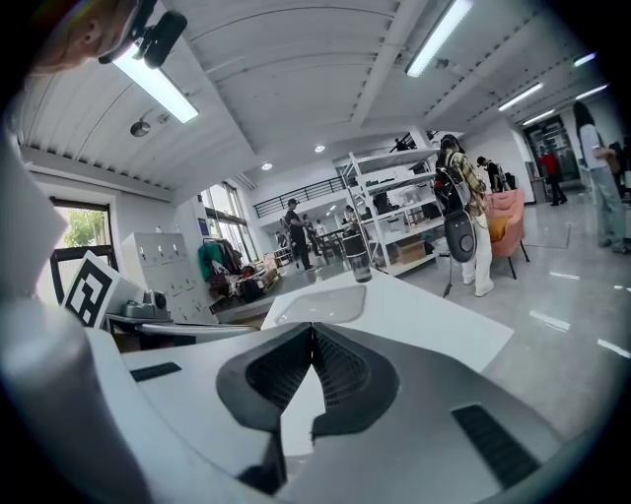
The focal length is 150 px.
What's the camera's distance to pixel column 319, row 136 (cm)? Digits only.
226.4

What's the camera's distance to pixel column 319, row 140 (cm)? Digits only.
227.9

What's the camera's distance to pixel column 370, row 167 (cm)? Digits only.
217.8

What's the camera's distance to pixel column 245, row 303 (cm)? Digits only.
251.7

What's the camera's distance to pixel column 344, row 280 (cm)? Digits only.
78.9

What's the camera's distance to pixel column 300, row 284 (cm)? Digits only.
267.8

